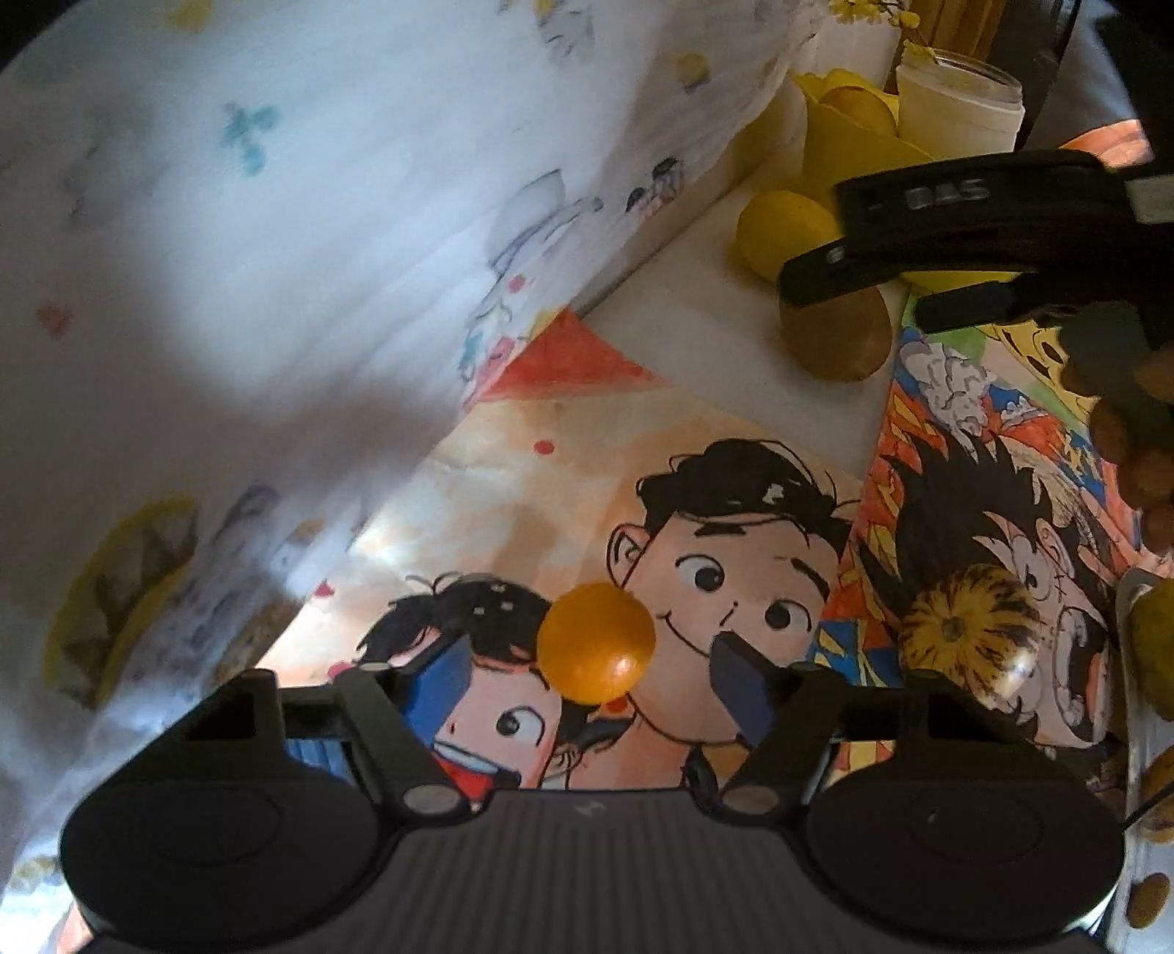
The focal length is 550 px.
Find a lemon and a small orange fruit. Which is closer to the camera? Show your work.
Lemon: pixel (780, 227), depth ≈ 24.0 cm
Small orange fruit: pixel (596, 634), depth ≈ 14.3 cm
Depths: 14.3 < 24.0
Closer to the camera: small orange fruit
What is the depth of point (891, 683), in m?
0.167
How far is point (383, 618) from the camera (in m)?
0.162
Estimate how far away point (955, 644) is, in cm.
13.8
